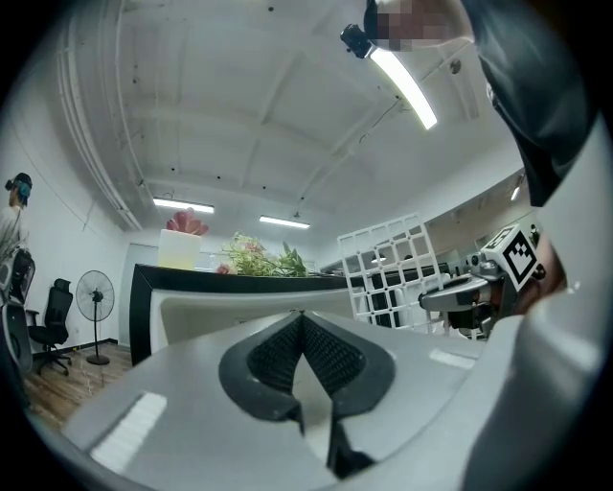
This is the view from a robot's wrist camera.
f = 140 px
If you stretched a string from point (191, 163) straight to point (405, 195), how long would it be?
17.2 ft.
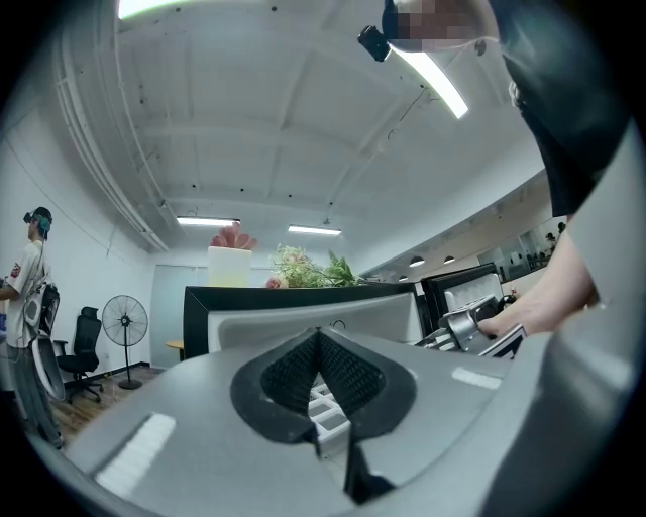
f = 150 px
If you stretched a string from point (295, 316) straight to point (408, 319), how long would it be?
0.9 ft.
